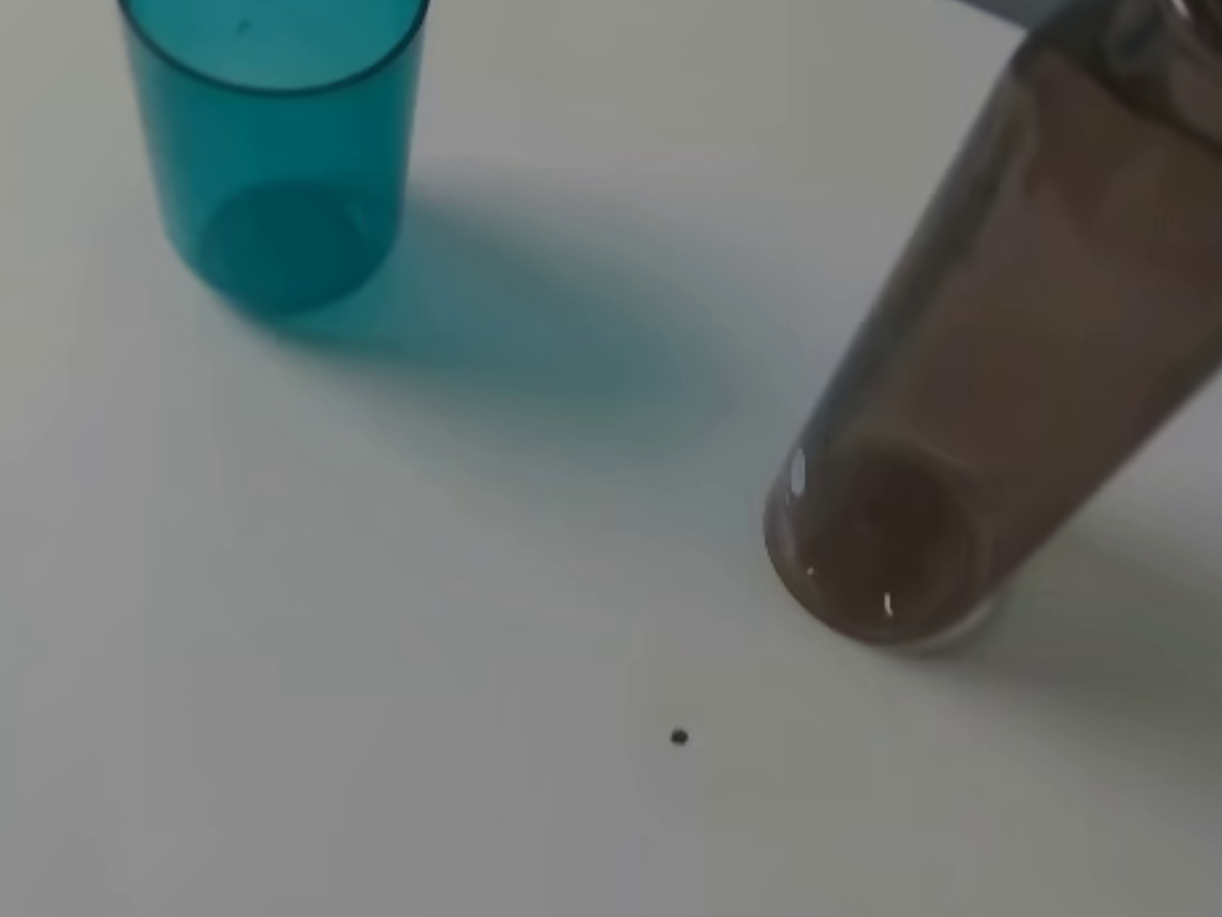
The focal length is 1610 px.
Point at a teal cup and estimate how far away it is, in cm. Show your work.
Location: (277, 128)
Edge pixels: (150, 151), (407, 151)
Size in the image = 407 - 150 = 257 px
Actual size ~ 6.3 cm
Depth = focal length * actual size / size in the image = 1610 * 6.3 / 257 = 39.5 cm
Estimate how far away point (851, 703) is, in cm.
41.8
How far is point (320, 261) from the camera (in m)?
0.427
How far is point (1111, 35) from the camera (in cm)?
25.6
